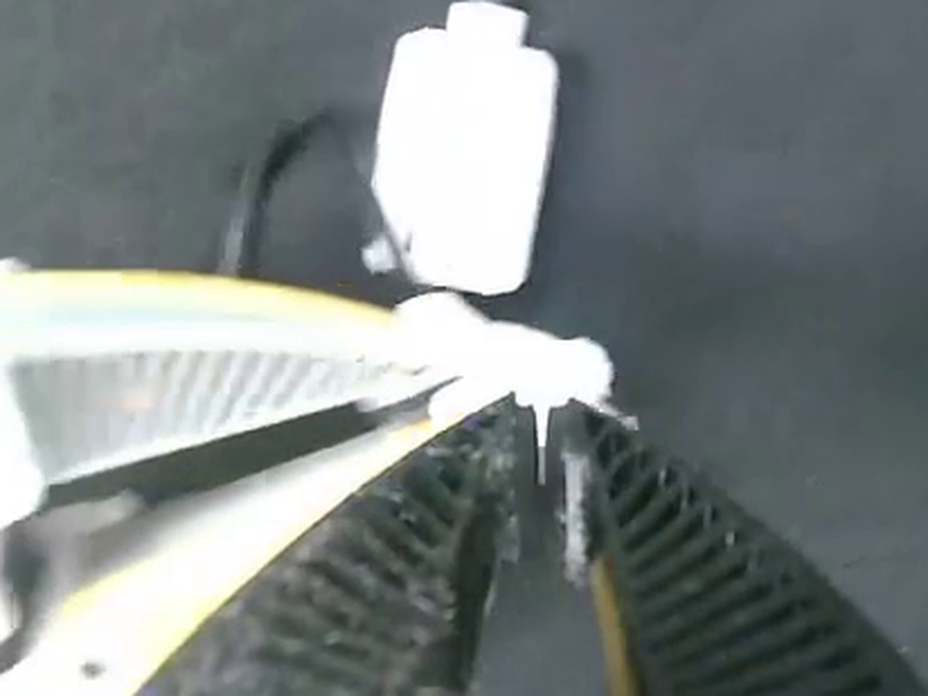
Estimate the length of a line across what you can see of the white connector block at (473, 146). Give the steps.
Real size ~ 3.4 cm
Opposite edges: (380, 130), (549, 159)
Size in pixels = sqrt((549 - 380)**2 + (159 - 130)**2) = 171 px
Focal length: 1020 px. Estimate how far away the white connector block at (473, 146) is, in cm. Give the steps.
Depth = focal length * real size / size in pixels = 1020 * 3.4 / 171 = 20.3 cm
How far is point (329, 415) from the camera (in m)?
0.15
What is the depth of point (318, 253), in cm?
22.5
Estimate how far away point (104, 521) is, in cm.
15.5
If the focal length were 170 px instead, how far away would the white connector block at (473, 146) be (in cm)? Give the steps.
Depth = focal length * real size / size in pixels = 170 * 3.4 / 171 = 3.4 cm
